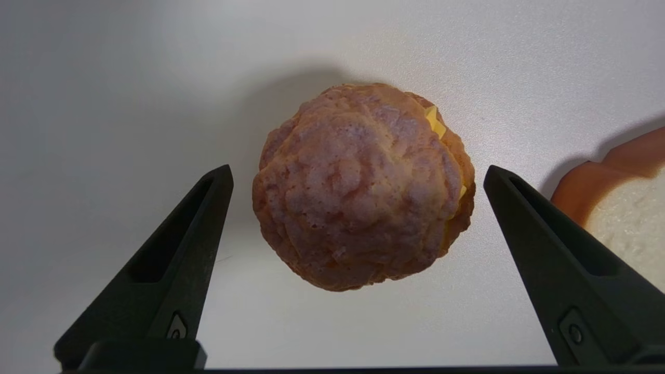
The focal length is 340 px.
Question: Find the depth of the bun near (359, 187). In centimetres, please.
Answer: roughly 8.9 centimetres

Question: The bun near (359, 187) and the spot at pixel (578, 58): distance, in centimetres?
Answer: roughly 12.8 centimetres

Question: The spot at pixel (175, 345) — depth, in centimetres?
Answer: roughly 6.0 centimetres

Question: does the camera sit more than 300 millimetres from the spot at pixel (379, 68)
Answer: no

